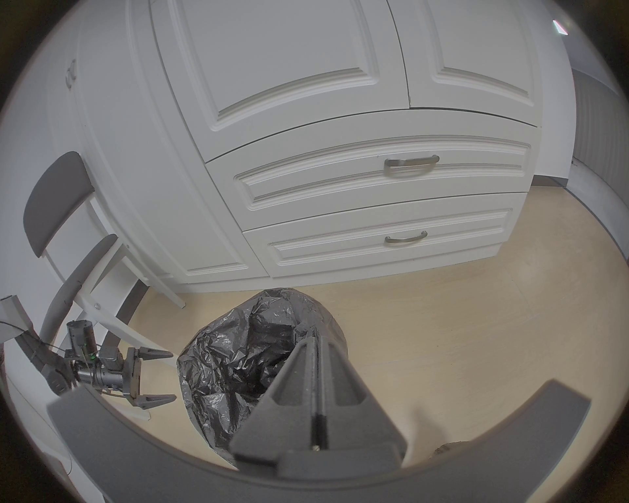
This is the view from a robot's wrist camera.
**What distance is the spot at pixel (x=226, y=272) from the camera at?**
That's 52.8 centimetres.

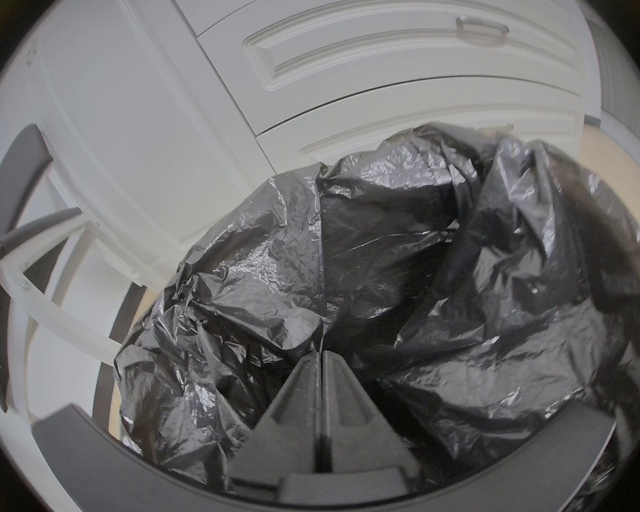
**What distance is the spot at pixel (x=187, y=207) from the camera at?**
That's 33.3 centimetres.

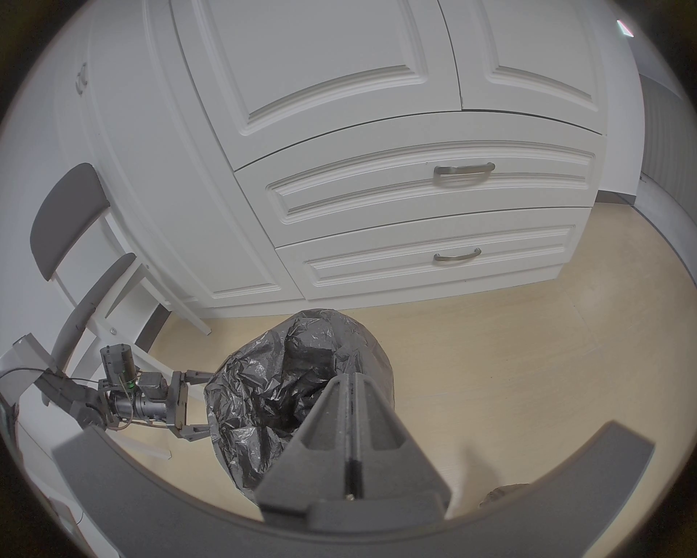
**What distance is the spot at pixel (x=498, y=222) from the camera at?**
That's 31.7 centimetres.

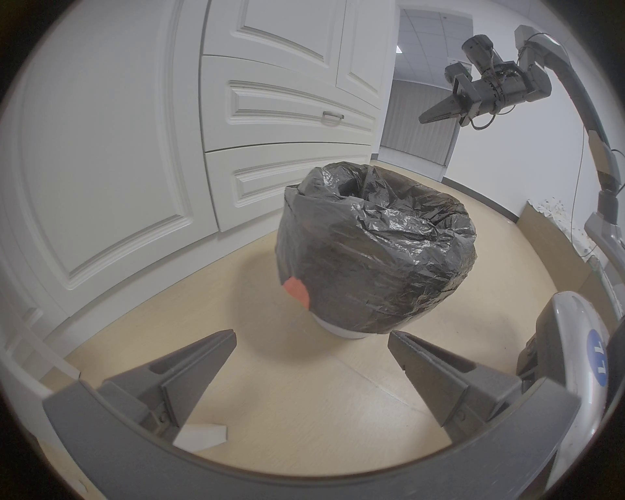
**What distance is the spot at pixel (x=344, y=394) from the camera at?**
That's 21.5 centimetres.

